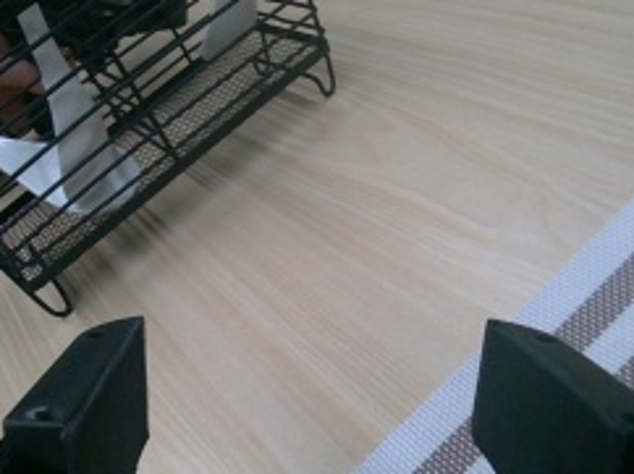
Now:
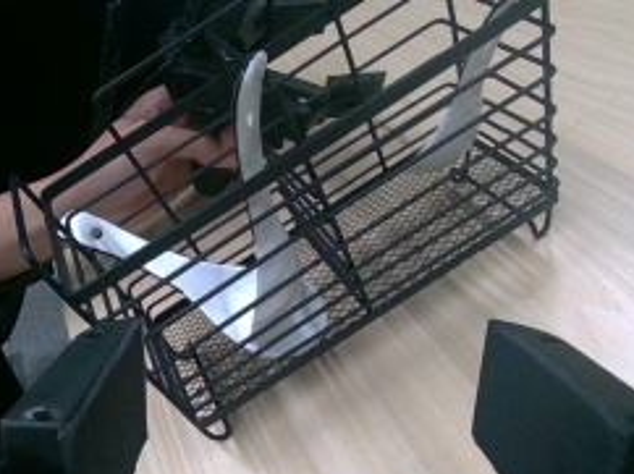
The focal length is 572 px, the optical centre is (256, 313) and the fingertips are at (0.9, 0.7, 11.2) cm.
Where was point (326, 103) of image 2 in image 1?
[130, 12]
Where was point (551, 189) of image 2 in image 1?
[320, 38]
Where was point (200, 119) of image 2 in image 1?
[13, 41]
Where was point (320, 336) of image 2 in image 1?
[133, 185]
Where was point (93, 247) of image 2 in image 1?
out of view
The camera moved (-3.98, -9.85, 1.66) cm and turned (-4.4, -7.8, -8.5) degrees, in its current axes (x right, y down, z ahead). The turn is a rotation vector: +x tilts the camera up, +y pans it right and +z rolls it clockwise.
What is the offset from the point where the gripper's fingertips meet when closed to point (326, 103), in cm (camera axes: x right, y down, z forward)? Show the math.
Same point in image 1: (130, 12)
Lens distortion: small
With the camera's turn undone = (130, 12) rotated by (4.4, 7.8, 8.5) degrees = (256, -51)
Shift in y = -51 − 103 = -154 px
Pixels from centre = -51 − 313 = -364 px
Depth = (focal length × move down − pixels from centre × move ahead) / shift = (572 × (-9.85) − (-364) × 1.66) / (-154) = (-5634.2 − (-604.24)) / (-154) = -5029.96 / (-154) = 32.7 cm
Right of the camera = (x − centre x) × depth / focal length = (326 − 256) × 32.7 / 572 = 4.0 cm
Down from the camera = (y − centre y) × depth / focal length = (103 − 313) × 32.7 / 572 = -12.0 cm
From the fingertips = (right, down, depth) − fingertips = (4.0, -12.0, 32.7) − (0.9, 0.7, 11.2) = (3.1, -12.7, 21.5) cm
Is that point where the fingertips would close? no
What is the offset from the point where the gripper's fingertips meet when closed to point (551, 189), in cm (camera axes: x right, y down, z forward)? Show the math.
Same point in image 1: (320, 38)
Lens distortion: small
With the camera's turn undone = (320, 38) rotated by (4.4, 7.8, 8.5) degrees = (452, -8)
Shift in y = -8 − 189 = -197 px
Pixels from centre = -8 − 313 = -321 px
Depth = (focal length × move down − pixels from centre × move ahead) / shift = (572 × (-9.85) − (-321) × 1.66) / (-197) = (-5634.2 − (-532.86)) / (-197) = -5101.34 / (-197) = 25.9 cm
Right of the camera ≈ 13.5 cm
Down from the camera ≈ -5.7 cm
From the fingertips = (right, down, depth) − fingertips = (13.5, -5.7, 25.9) − (0.9, 0.7, 11.2) = (12.6, -6.4, 14.7) cm
Is that point where the fingertips would close? no
